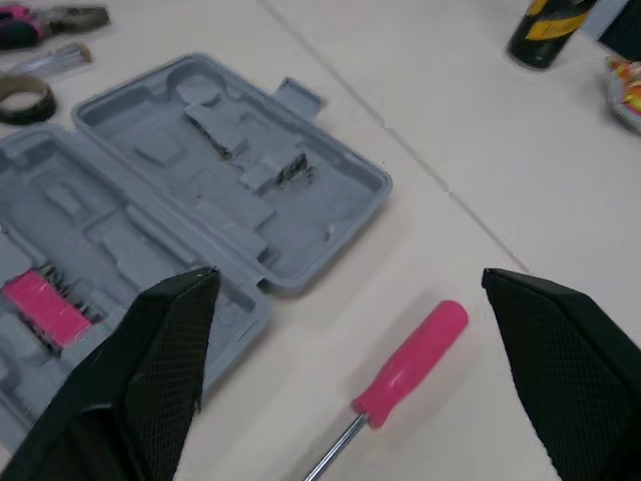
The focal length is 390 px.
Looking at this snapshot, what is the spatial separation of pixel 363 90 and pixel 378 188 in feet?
0.40

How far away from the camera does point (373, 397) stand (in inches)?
7.63

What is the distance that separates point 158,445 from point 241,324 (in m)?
0.15

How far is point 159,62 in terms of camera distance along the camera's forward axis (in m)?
0.33

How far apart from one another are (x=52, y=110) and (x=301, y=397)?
0.27 m

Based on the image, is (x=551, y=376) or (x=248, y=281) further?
(x=248, y=281)

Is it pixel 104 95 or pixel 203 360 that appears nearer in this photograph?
pixel 203 360

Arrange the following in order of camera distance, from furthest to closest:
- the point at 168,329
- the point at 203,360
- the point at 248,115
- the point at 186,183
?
1. the point at 248,115
2. the point at 186,183
3. the point at 203,360
4. the point at 168,329

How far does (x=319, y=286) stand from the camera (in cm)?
23.8

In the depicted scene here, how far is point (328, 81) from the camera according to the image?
0.35 metres

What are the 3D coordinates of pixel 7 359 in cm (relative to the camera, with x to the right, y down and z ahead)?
(-15.0, 5.5, 18.1)

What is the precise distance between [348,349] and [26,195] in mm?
213

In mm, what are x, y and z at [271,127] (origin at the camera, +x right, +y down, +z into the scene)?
(-41, -85, 293)

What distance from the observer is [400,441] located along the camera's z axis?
0.20 m

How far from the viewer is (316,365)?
0.21m

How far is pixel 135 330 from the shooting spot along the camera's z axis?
6.5 cm

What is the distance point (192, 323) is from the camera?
82 millimetres
